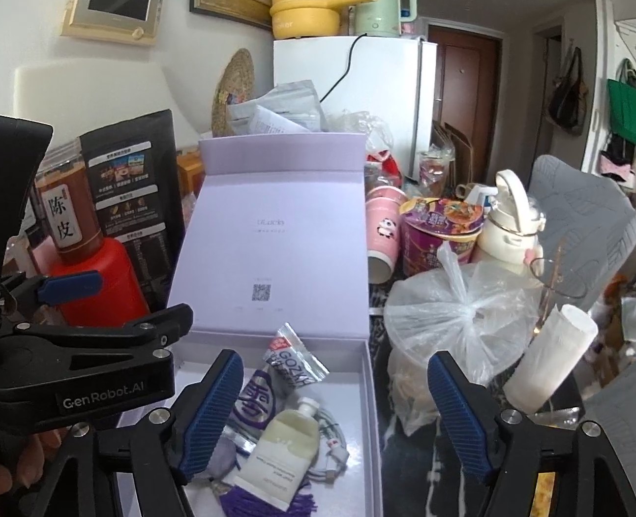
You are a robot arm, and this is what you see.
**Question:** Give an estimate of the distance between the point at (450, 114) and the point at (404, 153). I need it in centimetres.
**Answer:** 298.5 cm.

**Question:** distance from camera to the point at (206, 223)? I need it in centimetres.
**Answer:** 35.9 cm.

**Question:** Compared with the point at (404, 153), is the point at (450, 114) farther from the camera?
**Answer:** Yes.

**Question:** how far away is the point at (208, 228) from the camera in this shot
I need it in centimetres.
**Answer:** 35.5 cm.

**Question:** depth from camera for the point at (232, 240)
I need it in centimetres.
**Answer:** 34.5 cm.

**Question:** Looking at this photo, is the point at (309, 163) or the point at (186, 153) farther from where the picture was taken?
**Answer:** The point at (186, 153).

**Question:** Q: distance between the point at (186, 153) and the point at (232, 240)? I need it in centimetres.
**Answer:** 32.7 cm.

